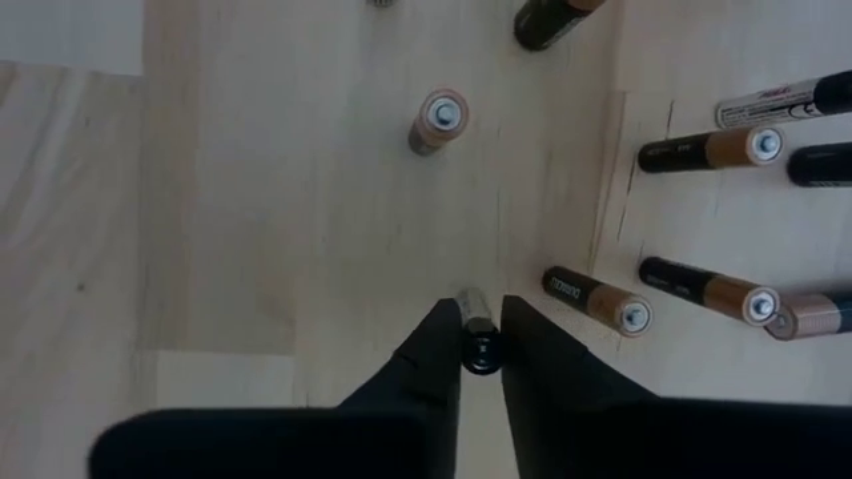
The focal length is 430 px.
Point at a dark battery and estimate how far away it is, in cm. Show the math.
Pixel: (820, 164)
Edges: (819, 145), (819, 186)
Span in the image = 186 - 145 = 41 px
Actual span: about 1.3 cm
Distance = focal length * actual span / span in the image = 430 * 1.3 / 41 = 13.6 cm
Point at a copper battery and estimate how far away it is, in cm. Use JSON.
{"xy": [439, 125], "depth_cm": 8.8}
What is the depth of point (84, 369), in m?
0.125
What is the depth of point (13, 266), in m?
0.119
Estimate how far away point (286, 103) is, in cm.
12.3
